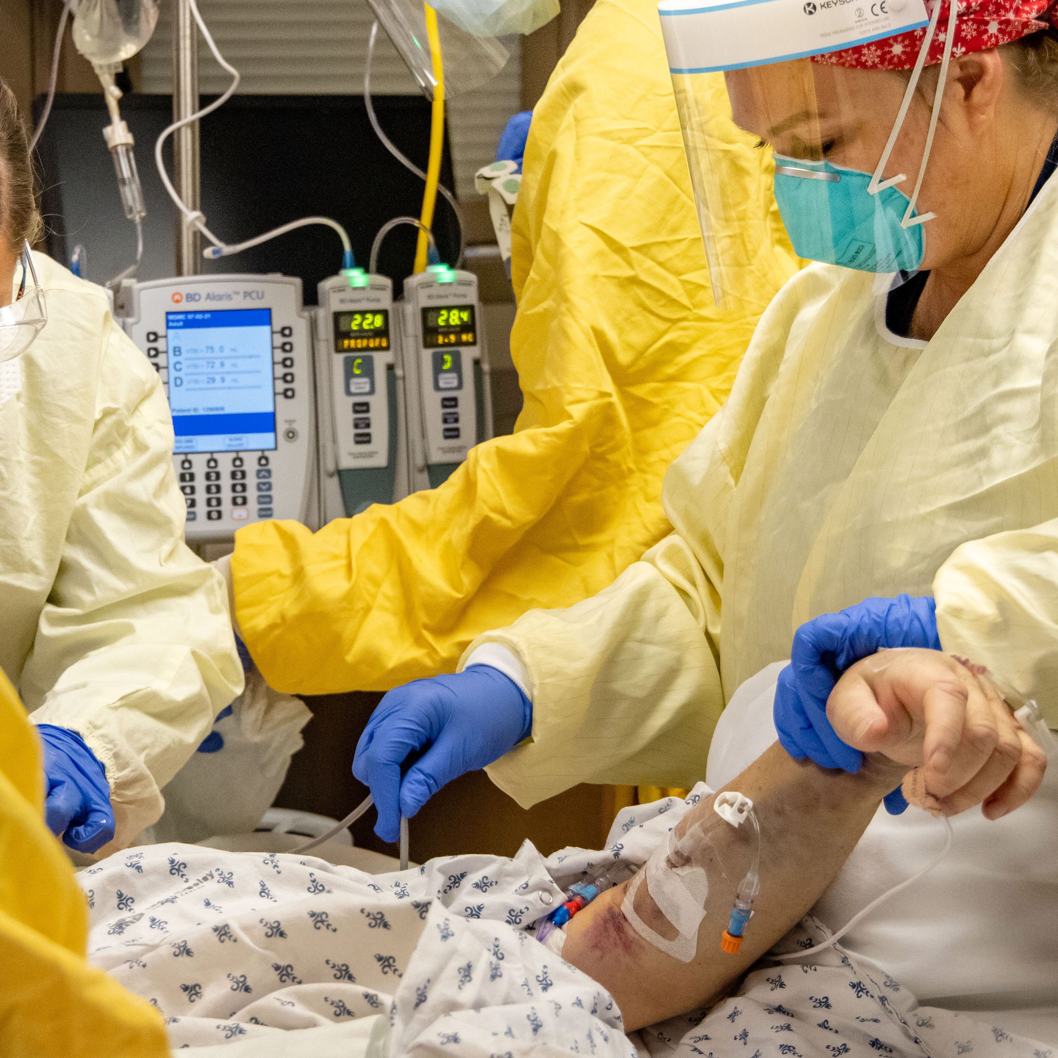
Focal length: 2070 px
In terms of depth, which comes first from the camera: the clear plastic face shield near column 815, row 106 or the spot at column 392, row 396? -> The clear plastic face shield near column 815, row 106.
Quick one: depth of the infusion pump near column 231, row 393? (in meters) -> 1.76 meters.
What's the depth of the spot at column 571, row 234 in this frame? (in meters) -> 1.46 meters.
